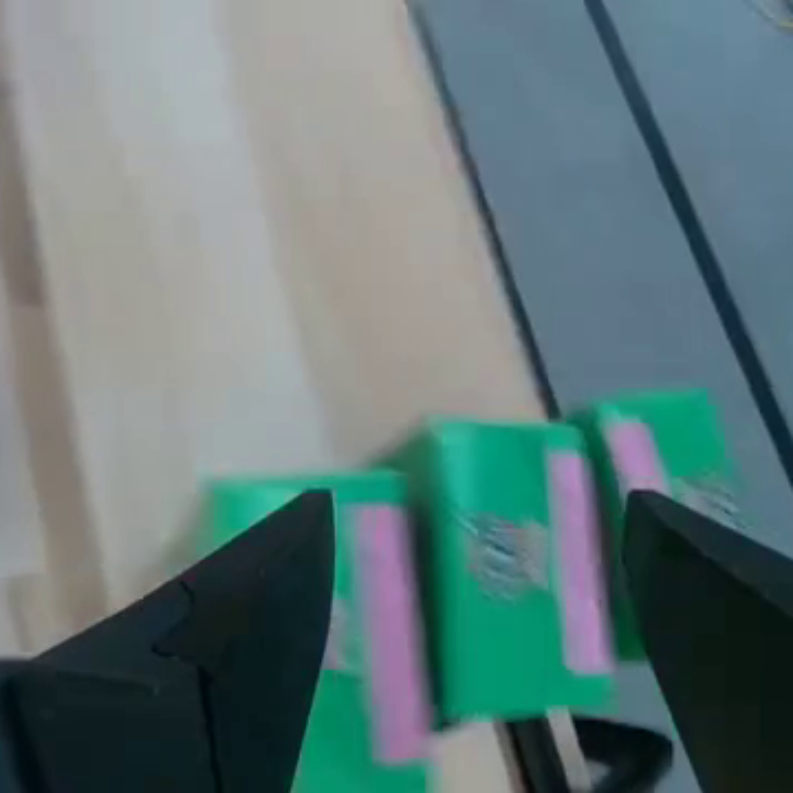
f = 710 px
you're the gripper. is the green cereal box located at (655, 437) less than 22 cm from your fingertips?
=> Yes.
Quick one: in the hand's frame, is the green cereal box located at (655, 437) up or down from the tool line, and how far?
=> 2.2 cm down.
